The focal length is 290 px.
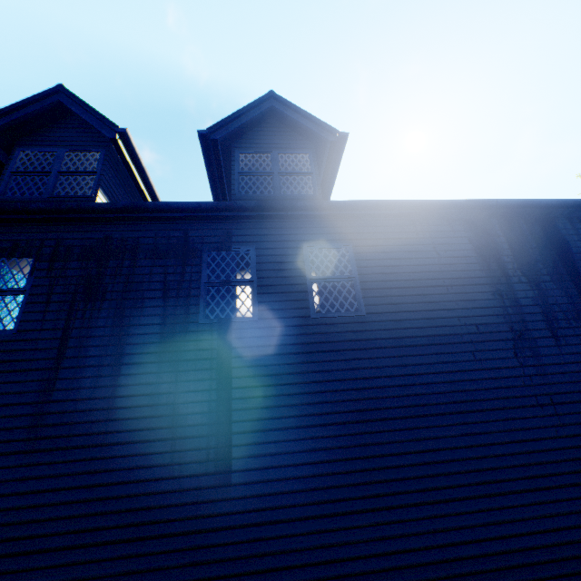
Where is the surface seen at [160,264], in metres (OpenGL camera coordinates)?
(-2.50, 0.50, -5.58)

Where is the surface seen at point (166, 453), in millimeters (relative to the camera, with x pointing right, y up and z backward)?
(-1831, -2408, -4293)

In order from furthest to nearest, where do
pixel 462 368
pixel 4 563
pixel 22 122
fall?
pixel 22 122, pixel 462 368, pixel 4 563

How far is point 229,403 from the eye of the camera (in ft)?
15.2

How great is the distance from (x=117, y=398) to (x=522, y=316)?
7.47 metres

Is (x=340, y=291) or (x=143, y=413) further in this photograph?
(x=340, y=291)

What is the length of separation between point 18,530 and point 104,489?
1.07 m

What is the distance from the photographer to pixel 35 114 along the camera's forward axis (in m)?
6.68

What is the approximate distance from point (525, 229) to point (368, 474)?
6.38 m

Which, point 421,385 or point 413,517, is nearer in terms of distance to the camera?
point 413,517

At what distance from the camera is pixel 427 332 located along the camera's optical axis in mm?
5426

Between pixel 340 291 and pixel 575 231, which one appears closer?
pixel 340 291

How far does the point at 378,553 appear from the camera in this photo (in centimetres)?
400

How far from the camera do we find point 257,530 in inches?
157

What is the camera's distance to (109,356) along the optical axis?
4.80 m

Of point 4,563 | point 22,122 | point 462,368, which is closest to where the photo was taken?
point 4,563

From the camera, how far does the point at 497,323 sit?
562cm

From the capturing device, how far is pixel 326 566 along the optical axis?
12.8 feet

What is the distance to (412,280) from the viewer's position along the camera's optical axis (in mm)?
5871

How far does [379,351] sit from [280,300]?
2.03m

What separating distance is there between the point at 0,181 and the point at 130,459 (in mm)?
6632

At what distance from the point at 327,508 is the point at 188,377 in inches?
112

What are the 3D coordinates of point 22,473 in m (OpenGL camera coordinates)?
(-3.75, -2.56, -4.06)
